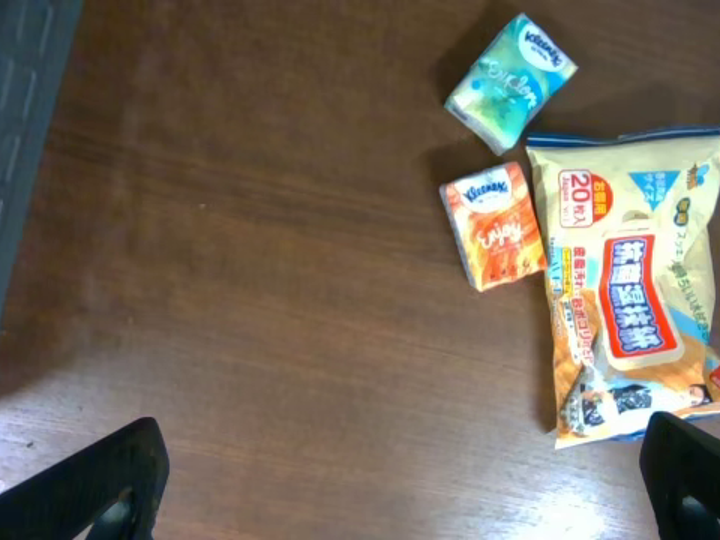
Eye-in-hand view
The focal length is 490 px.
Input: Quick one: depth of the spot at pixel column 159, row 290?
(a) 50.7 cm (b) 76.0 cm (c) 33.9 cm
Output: c
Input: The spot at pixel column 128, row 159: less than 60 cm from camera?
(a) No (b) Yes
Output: b
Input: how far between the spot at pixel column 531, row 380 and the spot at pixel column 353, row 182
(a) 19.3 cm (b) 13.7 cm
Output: a
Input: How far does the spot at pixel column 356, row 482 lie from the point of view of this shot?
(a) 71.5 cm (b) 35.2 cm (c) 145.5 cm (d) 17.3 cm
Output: b
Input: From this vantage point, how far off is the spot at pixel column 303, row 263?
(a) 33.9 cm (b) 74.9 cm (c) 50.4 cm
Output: a
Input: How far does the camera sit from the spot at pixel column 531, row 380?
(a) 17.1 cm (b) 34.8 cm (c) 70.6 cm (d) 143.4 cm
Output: b
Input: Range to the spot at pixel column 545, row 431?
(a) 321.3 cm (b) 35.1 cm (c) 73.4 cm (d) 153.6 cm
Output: b
